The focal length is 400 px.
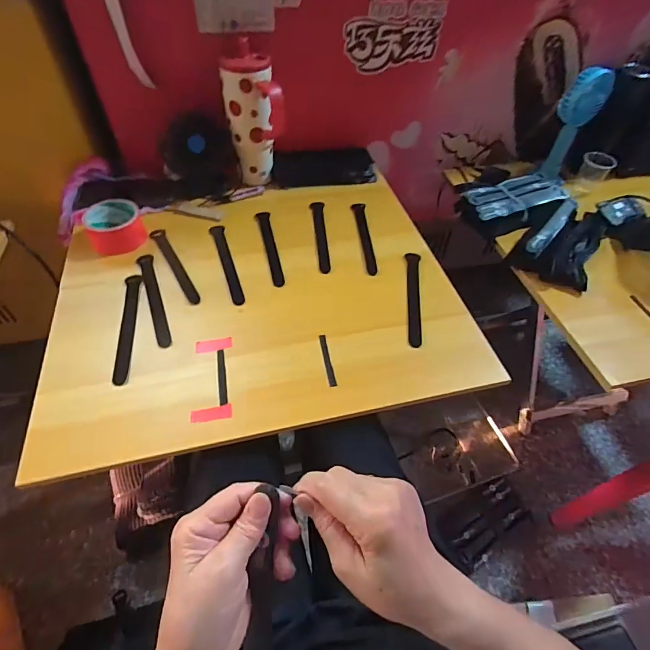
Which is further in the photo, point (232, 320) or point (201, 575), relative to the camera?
point (232, 320)

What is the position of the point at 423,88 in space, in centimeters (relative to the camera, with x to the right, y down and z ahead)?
(21.6, -51.6, 87.4)

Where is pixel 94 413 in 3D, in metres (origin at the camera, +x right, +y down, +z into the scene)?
(-0.277, 0.107, 0.481)

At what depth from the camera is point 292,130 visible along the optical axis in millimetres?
1027

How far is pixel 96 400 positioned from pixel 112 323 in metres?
0.124

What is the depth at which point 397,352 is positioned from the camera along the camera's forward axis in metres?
0.551

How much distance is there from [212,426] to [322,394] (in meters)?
0.140

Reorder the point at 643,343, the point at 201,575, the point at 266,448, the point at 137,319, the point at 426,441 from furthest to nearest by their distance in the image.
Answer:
1. the point at 426,441
2. the point at 643,343
3. the point at 137,319
4. the point at 266,448
5. the point at 201,575

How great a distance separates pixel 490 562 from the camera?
2.935 feet

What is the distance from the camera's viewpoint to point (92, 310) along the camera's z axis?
579mm

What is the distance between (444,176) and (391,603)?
3.054ft

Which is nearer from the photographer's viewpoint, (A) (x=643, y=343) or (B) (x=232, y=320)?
(B) (x=232, y=320)

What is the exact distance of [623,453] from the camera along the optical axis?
3.588 ft

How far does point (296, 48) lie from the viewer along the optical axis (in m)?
0.922

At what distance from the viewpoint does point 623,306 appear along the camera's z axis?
0.764 m

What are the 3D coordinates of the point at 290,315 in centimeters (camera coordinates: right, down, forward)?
(-5.2, -1.4, 59.0)

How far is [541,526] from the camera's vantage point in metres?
0.944

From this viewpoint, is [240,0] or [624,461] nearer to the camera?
[240,0]

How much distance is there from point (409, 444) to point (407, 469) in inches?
2.44

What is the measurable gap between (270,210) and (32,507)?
851 mm

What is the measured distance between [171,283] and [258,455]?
0.988ft

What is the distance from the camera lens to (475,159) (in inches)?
37.46

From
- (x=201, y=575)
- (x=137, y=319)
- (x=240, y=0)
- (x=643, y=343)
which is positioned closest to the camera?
(x=201, y=575)
